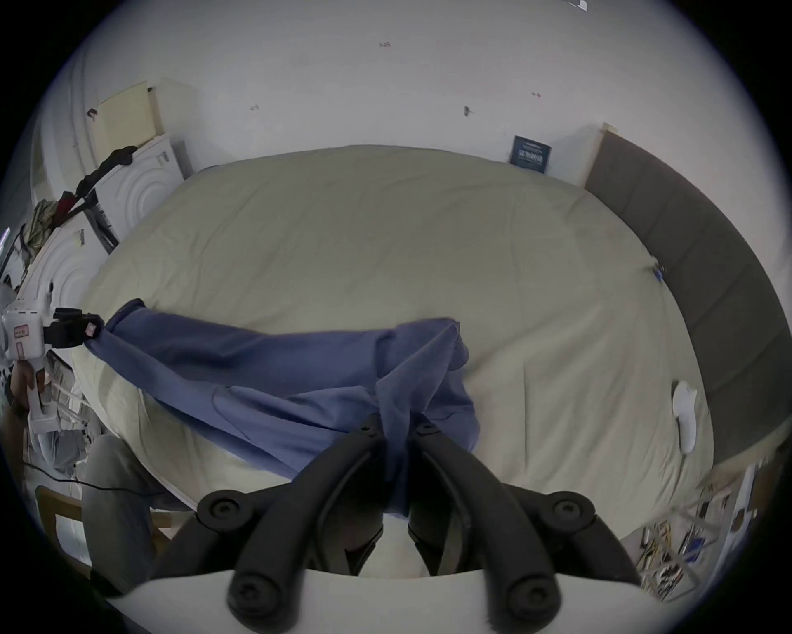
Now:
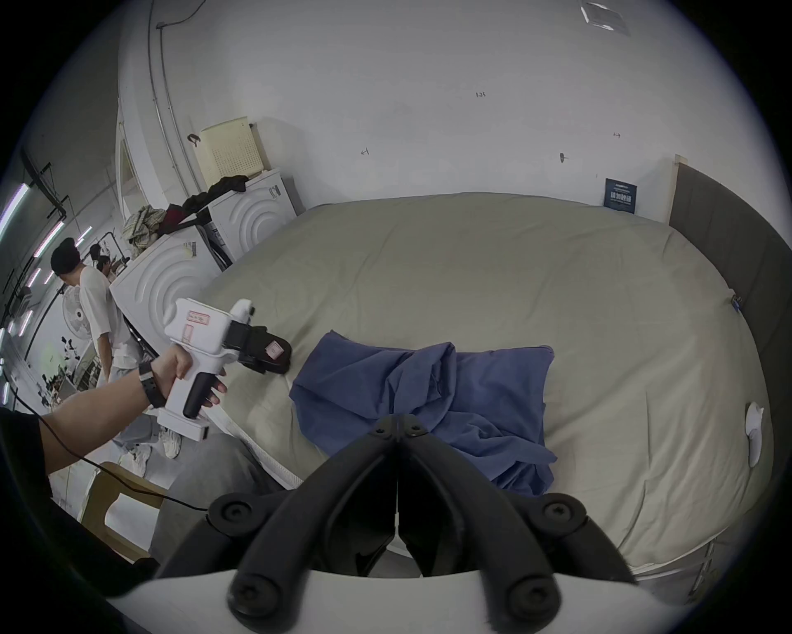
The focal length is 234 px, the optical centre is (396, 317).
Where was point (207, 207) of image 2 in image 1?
[94, 188]
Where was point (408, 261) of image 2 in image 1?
[257, 223]
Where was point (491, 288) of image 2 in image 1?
[333, 247]
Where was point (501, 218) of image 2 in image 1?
[378, 170]
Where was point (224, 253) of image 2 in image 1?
[111, 234]
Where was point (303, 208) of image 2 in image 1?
[192, 172]
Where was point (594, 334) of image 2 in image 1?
[455, 298]
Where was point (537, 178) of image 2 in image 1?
[435, 131]
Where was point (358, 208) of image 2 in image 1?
[238, 168]
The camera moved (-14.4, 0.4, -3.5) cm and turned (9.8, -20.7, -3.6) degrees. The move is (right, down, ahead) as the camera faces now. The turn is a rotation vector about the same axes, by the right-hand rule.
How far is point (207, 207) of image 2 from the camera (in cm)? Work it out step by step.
In image 1: (94, 188)
Lens distortion: too large to triangulate
Estimated depth ≈ 87.0 cm
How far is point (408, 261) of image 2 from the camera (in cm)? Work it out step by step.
In image 1: (257, 223)
Lens distortion: too large to triangulate
Estimated depth ≈ 56.6 cm
